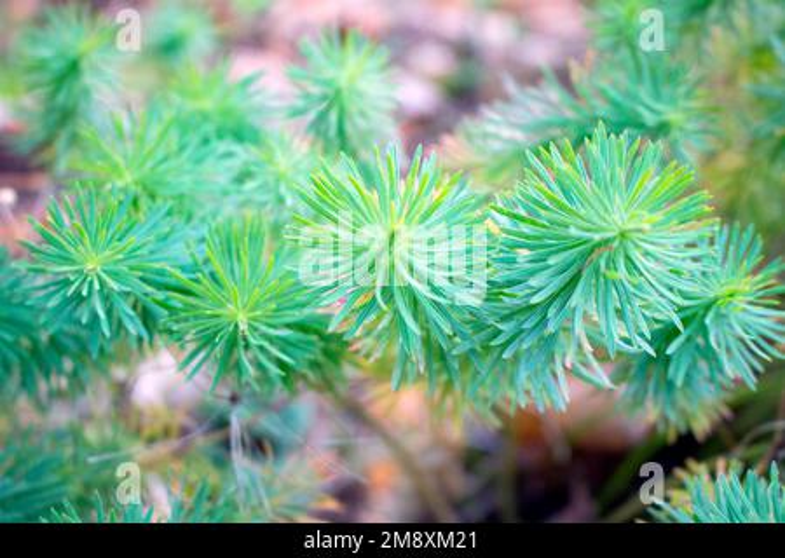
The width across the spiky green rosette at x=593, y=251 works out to 2 in.
